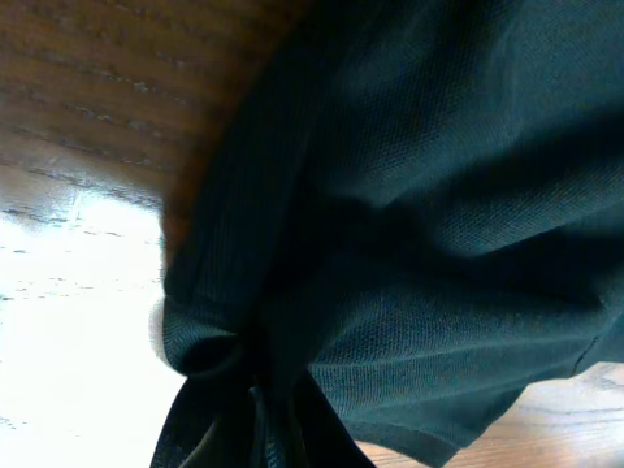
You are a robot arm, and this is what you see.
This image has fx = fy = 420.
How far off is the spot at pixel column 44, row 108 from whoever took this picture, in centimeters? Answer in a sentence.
In this image, the depth of the spot at pixel column 44, row 108 is roughly 7.4 cm.
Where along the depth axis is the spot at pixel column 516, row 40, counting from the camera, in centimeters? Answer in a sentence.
The picture puts the spot at pixel column 516, row 40 at a depth of 10.5 cm.
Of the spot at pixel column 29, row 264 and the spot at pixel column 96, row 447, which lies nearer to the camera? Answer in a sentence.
From the camera's viewpoint, the closer of the spot at pixel column 29, row 264 and the spot at pixel column 96, row 447 is the spot at pixel column 29, row 264.
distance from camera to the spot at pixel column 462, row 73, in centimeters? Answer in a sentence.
From the viewpoint of this photo, the spot at pixel column 462, row 73 is 10.0 cm away.
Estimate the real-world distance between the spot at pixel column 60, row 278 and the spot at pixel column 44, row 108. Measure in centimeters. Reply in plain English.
Straight-line distance, the spot at pixel column 60, row 278 to the spot at pixel column 44, row 108: 4.0 cm.
